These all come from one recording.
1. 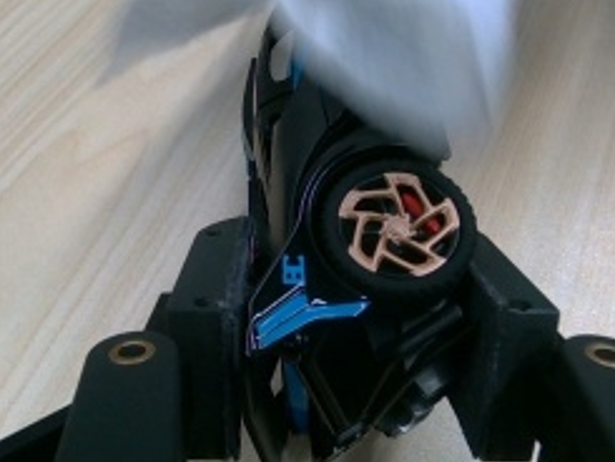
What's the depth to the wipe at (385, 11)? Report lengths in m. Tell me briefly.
It's about 0.087 m away.

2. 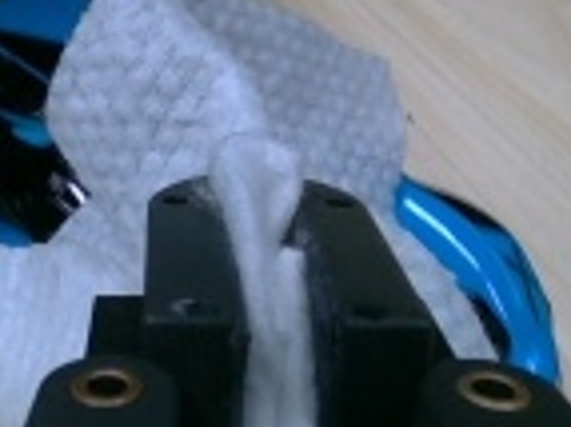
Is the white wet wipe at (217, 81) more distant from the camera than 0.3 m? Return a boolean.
false

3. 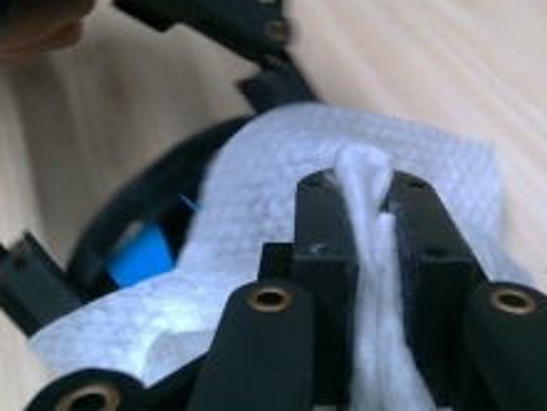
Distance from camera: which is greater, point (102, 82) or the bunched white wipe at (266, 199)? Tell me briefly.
It would be point (102, 82).

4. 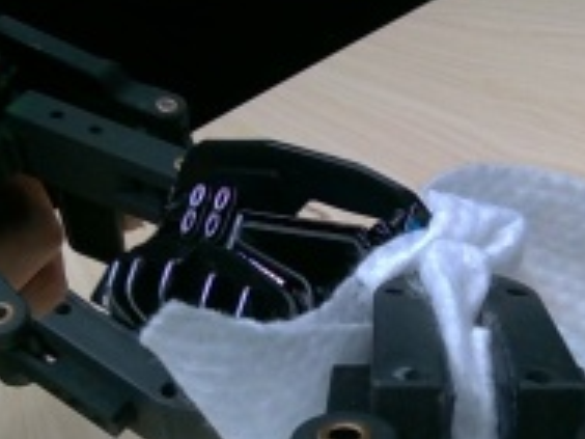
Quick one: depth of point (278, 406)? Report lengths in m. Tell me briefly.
Close to 0.096 m.

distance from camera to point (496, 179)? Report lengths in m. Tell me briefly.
It's 0.107 m away.

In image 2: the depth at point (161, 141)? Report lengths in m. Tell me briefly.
About 0.120 m from the camera.

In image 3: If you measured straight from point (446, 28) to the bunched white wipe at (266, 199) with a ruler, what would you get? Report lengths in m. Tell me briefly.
It's about 0.134 m.

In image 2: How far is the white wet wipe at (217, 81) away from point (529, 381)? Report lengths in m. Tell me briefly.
Looks like 0.060 m.

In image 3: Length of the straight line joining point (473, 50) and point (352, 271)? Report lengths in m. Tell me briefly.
It comes to 0.153 m.

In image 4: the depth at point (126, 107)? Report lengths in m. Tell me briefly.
It's 0.180 m away.

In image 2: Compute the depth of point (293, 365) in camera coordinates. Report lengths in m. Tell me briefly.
It's roughly 0.089 m from the lens.

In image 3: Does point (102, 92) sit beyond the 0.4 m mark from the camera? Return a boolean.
false

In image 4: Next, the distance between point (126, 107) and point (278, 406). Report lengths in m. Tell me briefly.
Roughly 0.107 m in a straight line.

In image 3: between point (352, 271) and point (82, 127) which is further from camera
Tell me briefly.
That's point (82, 127).

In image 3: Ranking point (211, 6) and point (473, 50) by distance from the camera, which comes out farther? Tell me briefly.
Point (473, 50) is further.

